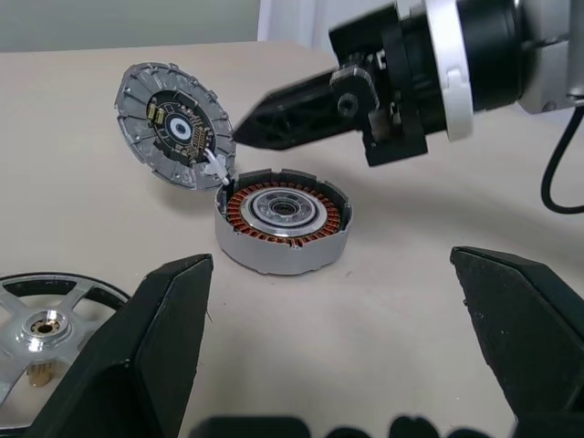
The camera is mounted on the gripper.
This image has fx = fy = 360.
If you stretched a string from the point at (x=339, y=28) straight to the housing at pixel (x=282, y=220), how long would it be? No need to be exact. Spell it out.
eleven centimetres

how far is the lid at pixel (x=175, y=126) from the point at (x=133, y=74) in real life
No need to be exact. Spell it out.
four centimetres

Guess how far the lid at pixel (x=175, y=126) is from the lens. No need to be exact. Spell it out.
twenty-two centimetres

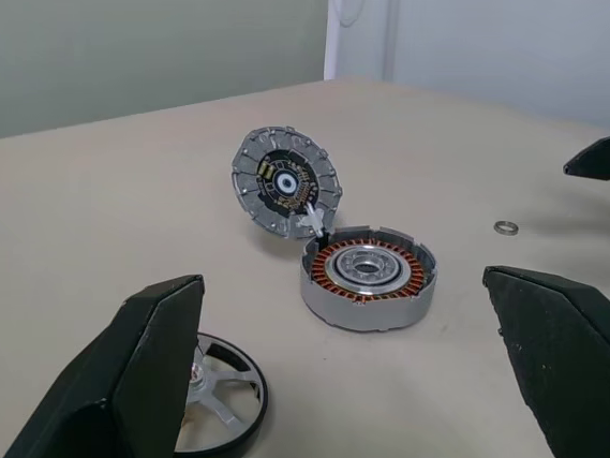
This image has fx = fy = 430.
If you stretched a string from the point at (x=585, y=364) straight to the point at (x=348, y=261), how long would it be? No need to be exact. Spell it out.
twenty-one centimetres

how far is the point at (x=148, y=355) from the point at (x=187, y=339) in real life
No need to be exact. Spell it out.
two centimetres

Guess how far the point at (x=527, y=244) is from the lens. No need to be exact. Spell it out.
thirty-three centimetres

